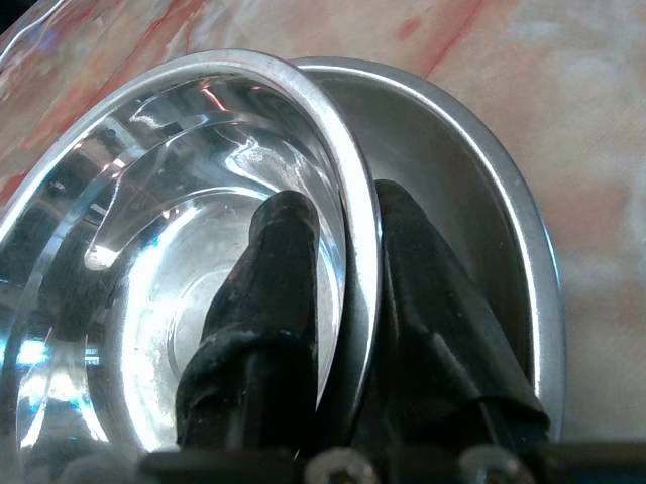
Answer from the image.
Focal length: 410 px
Estimate how far from the lens the surface at 85,388 is.
Estimated at 13.8 centimetres.
How far is the surface at 106,360 from the surface at 136,424?
2.6 centimetres
How far is the surface at 51,154 from where the picture was taken?
That's 13.8 centimetres.
depth from camera for the surface at 166,113
Somewhere near 13.1 centimetres.
How far back from the lens is the surface at 79,351?
Its depth is about 14.2 centimetres.
quick q: the surface at 106,360 farther from cam than the surface at 278,127?
yes
